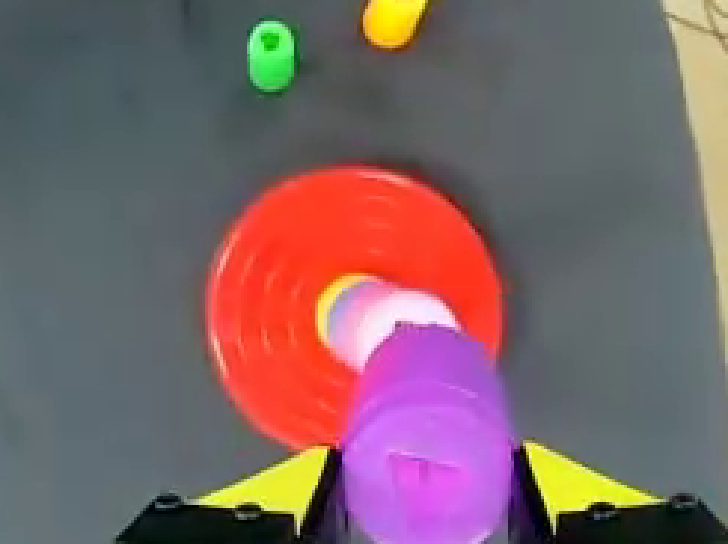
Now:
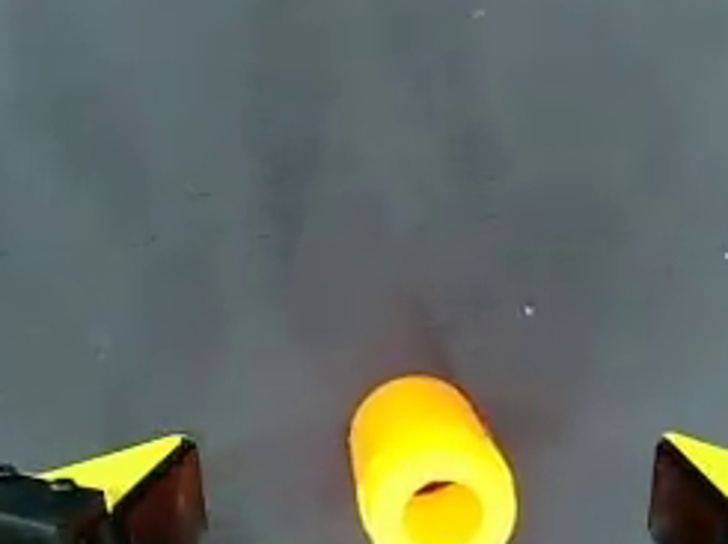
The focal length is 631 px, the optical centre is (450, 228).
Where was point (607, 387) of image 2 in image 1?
[473, 8]
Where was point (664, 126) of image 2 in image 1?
out of view
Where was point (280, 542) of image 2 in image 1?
[345, 67]
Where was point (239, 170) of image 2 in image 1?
out of view
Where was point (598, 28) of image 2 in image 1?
out of view
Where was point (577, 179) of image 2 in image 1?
out of view
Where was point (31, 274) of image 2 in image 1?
out of view
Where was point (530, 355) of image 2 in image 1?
out of view
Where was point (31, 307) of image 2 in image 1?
out of view
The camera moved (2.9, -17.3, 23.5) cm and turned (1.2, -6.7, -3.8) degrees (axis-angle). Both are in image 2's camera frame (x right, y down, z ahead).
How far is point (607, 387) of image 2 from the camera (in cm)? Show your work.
Same point in image 1: (473, 8)
Lens distortion: too large to triangulate
Depth ≈ 15.4 cm
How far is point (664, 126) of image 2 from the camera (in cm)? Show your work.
Same point in image 1: out of view, so can't triangulate
Depth ≈ 16.0 cm
